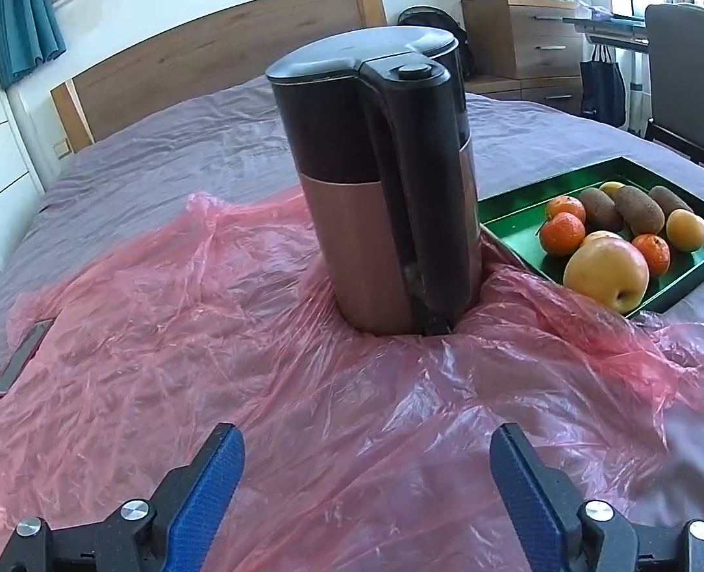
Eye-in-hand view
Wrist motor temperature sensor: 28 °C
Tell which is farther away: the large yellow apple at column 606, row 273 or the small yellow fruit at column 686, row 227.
the small yellow fruit
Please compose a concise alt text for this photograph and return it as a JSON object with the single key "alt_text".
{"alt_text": "A two-tone container and assorted produce on a bed, with a gripper in the foreground."}
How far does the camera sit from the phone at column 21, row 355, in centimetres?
46.2 centimetres
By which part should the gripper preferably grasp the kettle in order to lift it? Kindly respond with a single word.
Handle
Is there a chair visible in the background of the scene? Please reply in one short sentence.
Yes, a grey chair is visible in the background.
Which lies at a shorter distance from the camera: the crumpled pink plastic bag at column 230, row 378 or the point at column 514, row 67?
the crumpled pink plastic bag at column 230, row 378
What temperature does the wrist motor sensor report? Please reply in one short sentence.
The wrist motor sensor reports a temperature of 28 °C.
